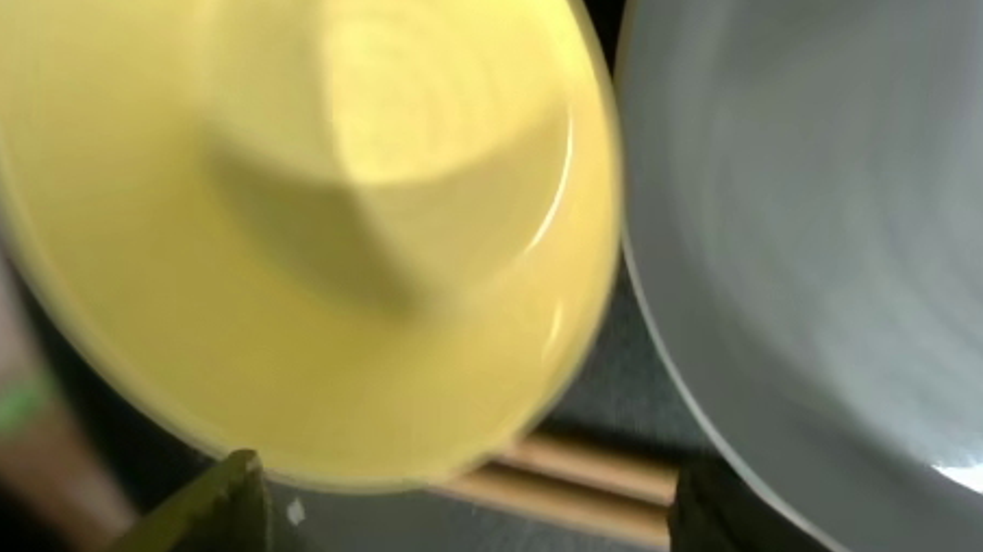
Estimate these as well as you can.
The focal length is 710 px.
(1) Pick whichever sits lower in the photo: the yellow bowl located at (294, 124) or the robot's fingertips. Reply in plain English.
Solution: The robot's fingertips are lower in the photo.
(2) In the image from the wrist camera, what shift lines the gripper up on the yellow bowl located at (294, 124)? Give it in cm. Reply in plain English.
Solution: Correction is 3.9 centimetres left and 2.7 centimetres up.
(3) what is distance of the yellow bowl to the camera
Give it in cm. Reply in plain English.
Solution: I'd estimate 15.9 centimetres.
